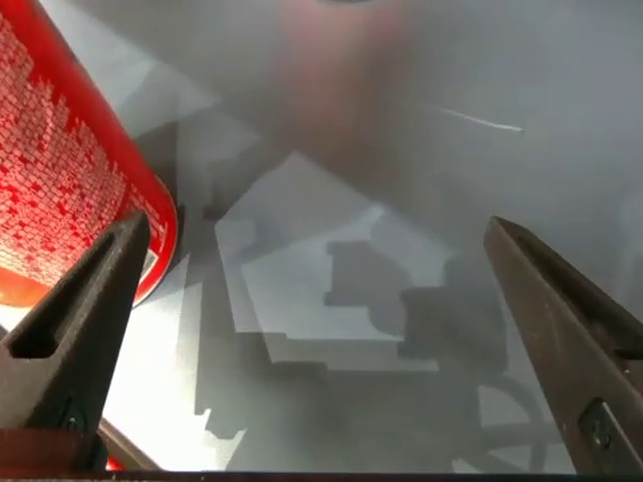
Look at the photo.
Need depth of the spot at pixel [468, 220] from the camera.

About 7.2 in

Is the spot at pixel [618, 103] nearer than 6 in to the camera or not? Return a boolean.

False

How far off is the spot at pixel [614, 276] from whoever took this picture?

About 7.0 in

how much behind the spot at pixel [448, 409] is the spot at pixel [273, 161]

About 1.1 in

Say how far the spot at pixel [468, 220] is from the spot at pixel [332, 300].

About 2.6 in

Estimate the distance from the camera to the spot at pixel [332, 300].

About 6.5 in

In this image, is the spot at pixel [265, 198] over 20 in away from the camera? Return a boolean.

False

